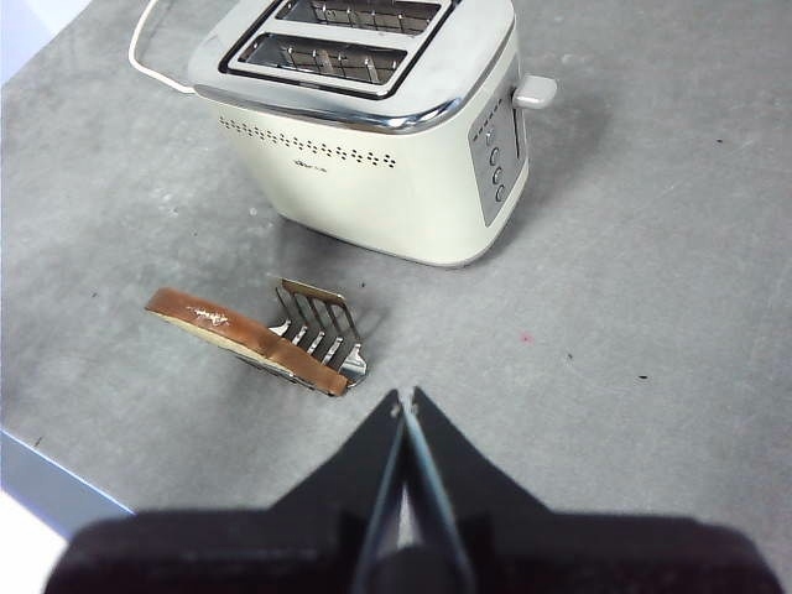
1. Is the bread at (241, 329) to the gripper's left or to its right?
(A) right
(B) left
B
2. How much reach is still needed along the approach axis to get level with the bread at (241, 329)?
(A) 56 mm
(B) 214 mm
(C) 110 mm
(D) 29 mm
B
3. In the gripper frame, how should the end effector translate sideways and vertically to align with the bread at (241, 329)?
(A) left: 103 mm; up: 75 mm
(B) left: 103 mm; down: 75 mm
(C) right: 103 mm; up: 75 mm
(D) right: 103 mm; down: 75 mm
B
